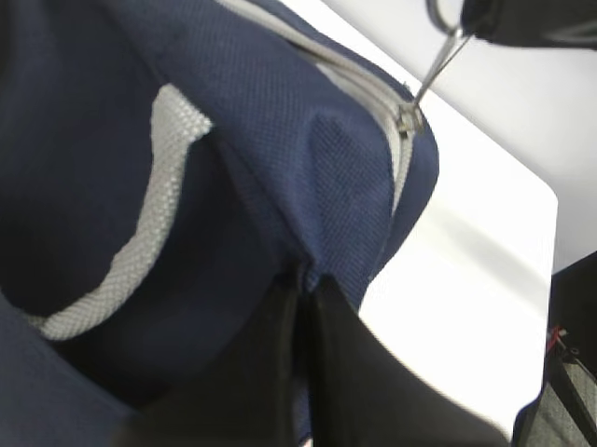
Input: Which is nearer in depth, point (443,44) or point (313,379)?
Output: Point (313,379)
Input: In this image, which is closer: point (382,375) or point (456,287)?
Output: Point (382,375)
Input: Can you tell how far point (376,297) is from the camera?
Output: 416 millimetres
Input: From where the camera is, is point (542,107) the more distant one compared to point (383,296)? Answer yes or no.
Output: Yes
